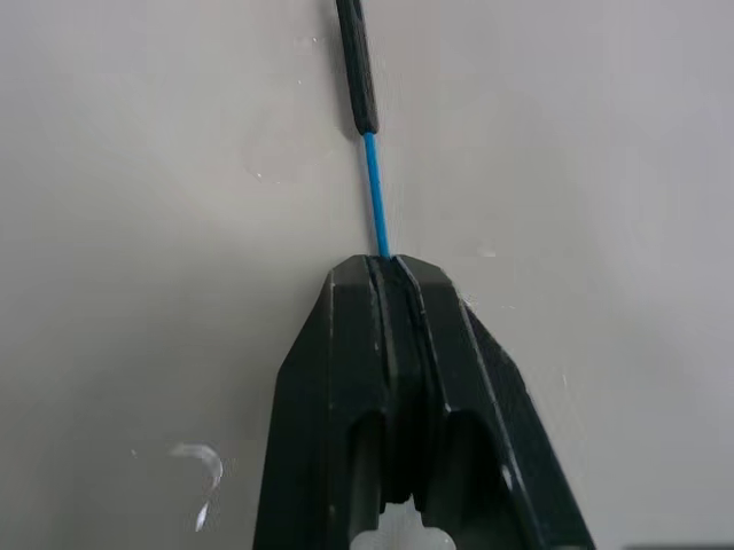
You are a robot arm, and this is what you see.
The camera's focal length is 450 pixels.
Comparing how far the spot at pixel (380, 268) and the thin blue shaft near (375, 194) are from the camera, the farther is the thin blue shaft near (375, 194).
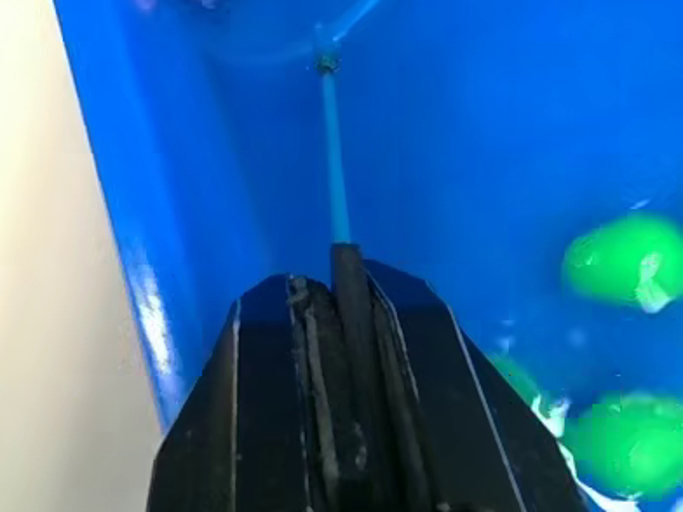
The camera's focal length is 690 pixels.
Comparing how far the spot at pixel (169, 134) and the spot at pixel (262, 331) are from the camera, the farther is the spot at pixel (169, 134).
